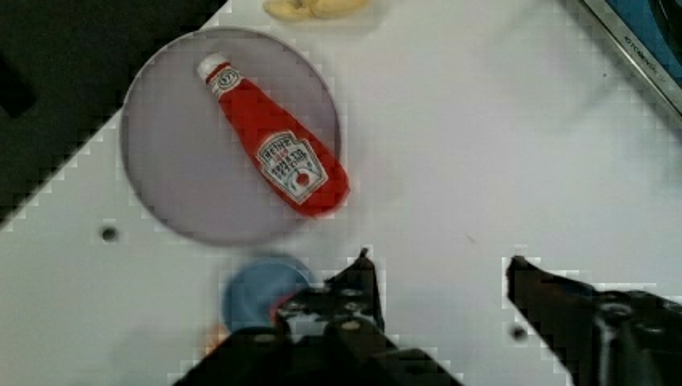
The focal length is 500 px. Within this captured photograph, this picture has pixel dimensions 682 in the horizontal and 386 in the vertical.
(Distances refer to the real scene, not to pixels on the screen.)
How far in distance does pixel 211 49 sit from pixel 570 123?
41.7 centimetres

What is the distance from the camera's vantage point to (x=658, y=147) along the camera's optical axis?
58.5cm

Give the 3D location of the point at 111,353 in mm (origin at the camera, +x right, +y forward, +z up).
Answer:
(-264, 556, -185)

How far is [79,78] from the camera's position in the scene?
1.259 meters

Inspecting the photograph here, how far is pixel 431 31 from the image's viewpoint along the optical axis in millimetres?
565

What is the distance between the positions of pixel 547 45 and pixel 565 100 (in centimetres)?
6.7

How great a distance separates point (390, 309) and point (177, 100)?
0.330 meters

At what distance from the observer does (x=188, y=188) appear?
54.4 cm

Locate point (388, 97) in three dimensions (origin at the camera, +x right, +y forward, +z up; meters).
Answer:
(0.045, 0.564, 0.103)

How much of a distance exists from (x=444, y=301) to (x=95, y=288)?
1.280ft

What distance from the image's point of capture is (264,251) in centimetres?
55.9

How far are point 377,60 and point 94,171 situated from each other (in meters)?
0.336

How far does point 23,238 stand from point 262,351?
559 millimetres

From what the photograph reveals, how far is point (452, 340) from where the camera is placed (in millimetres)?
566

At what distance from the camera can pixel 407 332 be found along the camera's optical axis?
56.4 centimetres

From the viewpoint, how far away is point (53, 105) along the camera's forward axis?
1256mm

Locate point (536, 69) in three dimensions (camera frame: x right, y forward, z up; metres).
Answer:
(0.218, 0.578, 0.137)

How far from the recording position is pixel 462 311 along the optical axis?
56.8cm
